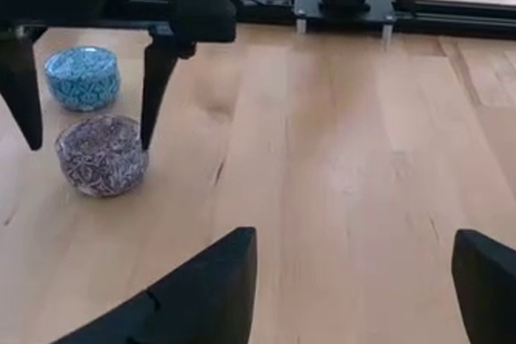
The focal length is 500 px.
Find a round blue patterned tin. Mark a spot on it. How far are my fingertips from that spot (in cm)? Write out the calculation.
Where the fingertips would meet: pixel (362, 249), depth ≈ 10.9 cm
Round blue patterned tin: pixel (80, 67), depth ≈ 44.3 cm
Forward = object depth − fingertip depth = 44.3 − 10.9 = 33.4 cm
Right of the fingertips ≈ -21.8 cm
Down from the fingertips ≈ -10.5 cm
Straight-line distance = √(forward² + right² + down²) = √(33.4² + (-21.8)² + (-10.5)²) = 41.2 cm
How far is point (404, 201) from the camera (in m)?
0.392
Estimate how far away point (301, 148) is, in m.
0.434
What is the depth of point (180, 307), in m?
0.069
